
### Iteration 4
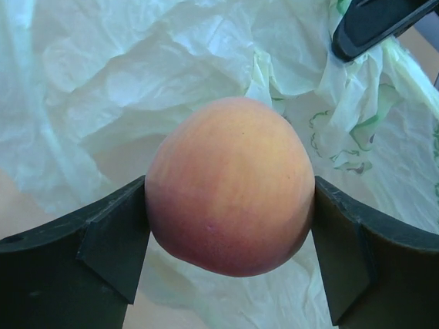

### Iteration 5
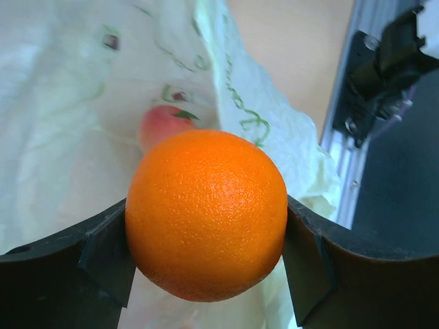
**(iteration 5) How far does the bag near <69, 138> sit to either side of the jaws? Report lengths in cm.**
19.0cm left

